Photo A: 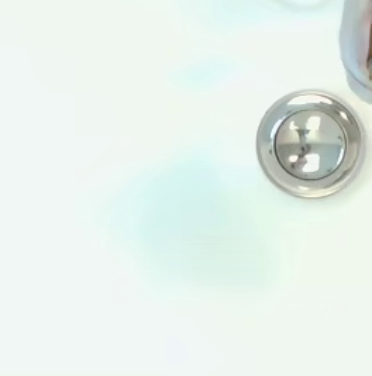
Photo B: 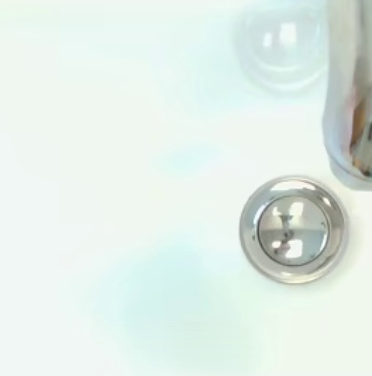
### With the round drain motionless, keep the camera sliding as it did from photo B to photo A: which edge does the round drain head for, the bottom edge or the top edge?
the top edge

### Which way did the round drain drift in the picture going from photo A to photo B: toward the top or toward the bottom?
toward the bottom

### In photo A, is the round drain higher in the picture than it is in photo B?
yes

